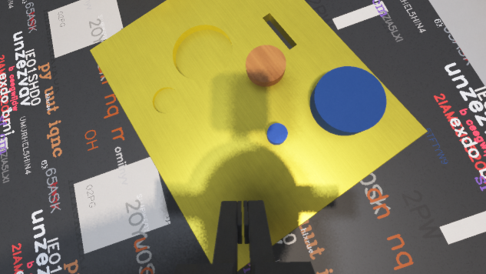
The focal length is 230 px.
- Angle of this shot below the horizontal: 81 deg
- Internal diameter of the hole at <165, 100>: 2.2 centimetres
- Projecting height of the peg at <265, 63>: 1.0 centimetres
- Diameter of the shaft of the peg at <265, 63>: 3.1 centimetres
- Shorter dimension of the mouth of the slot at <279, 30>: 0.8 centimetres
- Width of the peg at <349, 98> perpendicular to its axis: 4.7 centimetres
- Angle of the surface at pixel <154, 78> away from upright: 90 deg
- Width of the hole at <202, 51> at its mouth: 5.1 centimetres
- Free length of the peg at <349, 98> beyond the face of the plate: 1.6 centimetres
